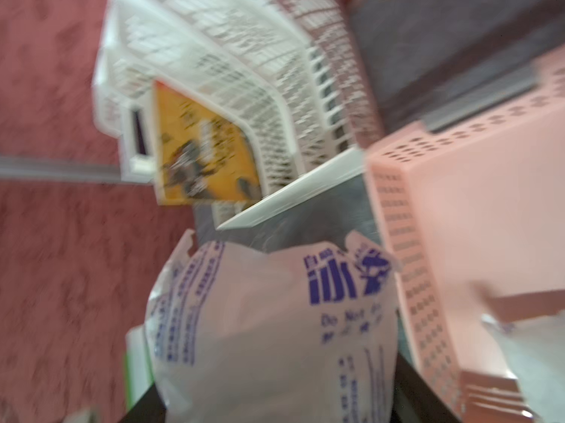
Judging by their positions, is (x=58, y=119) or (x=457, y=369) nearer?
(x=457, y=369)

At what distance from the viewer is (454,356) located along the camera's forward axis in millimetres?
286

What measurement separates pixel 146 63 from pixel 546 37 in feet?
1.41

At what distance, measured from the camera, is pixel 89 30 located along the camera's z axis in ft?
1.15

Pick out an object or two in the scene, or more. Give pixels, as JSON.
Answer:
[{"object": "pack", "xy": [271, 334]}]

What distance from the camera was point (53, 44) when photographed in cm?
35.6

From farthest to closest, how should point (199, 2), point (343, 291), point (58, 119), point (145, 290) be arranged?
point (145, 290), point (58, 119), point (199, 2), point (343, 291)

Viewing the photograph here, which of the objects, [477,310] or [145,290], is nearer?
[477,310]

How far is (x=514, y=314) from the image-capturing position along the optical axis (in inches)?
9.92

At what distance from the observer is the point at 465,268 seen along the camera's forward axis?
0.920ft

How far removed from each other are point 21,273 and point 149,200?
31.1cm

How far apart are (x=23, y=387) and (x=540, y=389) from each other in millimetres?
811

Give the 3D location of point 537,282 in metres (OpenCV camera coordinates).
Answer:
(0.241, 0.063, 0.239)

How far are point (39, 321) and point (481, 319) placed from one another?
79.3cm

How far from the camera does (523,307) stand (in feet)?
0.81

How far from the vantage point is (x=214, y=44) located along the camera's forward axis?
392mm

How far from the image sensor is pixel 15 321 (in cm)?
53.0

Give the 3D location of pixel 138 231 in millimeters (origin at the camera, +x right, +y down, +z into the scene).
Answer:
(-412, 51, 727)
